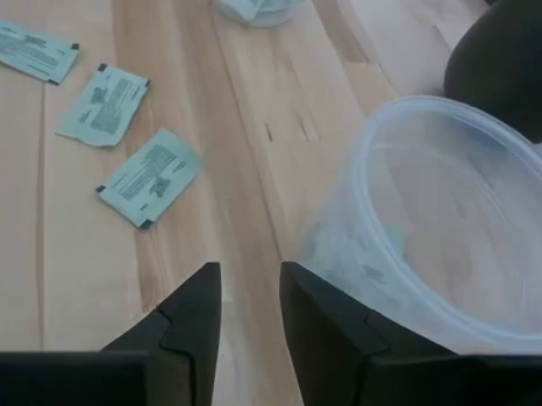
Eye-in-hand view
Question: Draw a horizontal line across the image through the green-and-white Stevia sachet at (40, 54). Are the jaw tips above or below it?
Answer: Below.

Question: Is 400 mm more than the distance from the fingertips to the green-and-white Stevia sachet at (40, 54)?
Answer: Yes.

